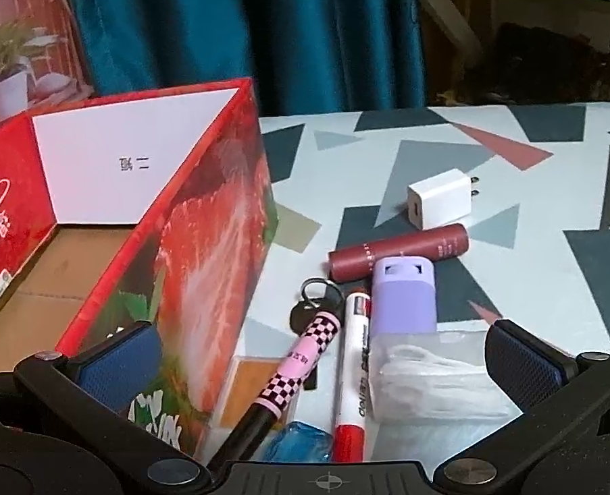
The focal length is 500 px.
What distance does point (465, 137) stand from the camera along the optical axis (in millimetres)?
543

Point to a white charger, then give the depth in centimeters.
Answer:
(441,199), 40.1 centimeters

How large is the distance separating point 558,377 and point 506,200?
0.375m

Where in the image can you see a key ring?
(310,301)

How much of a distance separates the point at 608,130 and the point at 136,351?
0.581 metres

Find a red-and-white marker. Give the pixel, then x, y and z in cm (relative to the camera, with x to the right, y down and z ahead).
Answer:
(353, 375), at (2.8, 7.6, 29.0)

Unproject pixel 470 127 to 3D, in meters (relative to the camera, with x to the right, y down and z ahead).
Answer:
(0.196, -0.141, 0.566)

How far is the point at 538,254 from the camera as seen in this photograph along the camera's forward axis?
36.7 centimetres

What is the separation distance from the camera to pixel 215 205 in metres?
0.310

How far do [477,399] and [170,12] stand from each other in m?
0.581

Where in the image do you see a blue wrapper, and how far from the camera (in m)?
(299, 442), 0.263 m

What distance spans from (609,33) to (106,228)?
1.086m

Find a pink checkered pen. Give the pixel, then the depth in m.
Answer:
(295, 365), 0.299 m

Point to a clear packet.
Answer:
[430, 375]

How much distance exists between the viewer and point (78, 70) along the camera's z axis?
1.103 metres

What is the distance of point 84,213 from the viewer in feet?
1.537

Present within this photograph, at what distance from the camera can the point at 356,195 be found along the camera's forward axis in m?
0.477

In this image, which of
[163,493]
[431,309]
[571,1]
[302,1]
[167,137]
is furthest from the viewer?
[571,1]

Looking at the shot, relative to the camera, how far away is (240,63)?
0.654 m

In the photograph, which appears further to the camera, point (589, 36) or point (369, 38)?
point (589, 36)

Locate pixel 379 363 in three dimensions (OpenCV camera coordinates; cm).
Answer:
(3.7, 5.9, 24.9)

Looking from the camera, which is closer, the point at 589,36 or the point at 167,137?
the point at 167,137

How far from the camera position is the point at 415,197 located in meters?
0.403
